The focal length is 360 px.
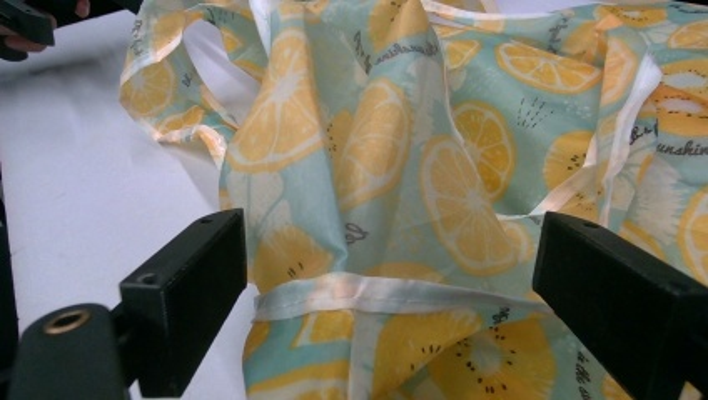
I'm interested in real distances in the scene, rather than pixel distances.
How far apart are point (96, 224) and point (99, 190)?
0.03m

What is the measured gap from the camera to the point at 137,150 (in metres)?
0.27

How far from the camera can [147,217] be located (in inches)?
8.41

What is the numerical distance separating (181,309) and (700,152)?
251mm

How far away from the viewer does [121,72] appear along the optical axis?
37.0cm

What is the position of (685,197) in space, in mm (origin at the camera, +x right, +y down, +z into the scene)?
(160, -1, 173)

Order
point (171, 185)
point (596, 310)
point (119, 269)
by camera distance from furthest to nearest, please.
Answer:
1. point (171, 185)
2. point (119, 269)
3. point (596, 310)

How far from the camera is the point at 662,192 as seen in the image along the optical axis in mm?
177

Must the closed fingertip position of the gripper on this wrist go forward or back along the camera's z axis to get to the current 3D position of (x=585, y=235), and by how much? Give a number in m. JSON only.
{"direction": "back", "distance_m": 0.034}

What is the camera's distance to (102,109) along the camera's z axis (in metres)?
0.32

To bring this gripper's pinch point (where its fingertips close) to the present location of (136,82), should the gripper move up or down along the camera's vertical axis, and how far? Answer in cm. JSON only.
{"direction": "up", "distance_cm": 8.5}

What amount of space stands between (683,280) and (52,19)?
405 millimetres

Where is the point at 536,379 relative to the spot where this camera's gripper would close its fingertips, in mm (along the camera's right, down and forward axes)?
(54, 55, 12)

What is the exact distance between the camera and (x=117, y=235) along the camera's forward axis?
20.7 centimetres

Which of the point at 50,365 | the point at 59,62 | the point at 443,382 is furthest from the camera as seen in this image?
the point at 59,62

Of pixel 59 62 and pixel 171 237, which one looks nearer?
pixel 171 237

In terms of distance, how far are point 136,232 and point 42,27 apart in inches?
7.47

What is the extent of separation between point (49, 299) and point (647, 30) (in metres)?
0.42

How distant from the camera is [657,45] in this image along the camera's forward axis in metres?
0.26

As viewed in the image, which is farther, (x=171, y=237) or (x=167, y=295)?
(x=171, y=237)

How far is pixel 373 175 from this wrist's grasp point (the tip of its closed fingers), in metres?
0.02

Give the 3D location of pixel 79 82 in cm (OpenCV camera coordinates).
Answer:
(-27.6, -11.8, 36.3)

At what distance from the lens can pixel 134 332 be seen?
62 mm

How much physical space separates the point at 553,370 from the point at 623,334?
0.207ft

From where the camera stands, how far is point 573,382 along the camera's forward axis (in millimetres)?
116

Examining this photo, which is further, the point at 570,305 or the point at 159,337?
the point at 570,305

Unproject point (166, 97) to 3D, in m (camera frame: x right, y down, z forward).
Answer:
(-0.130, -0.071, 0.251)
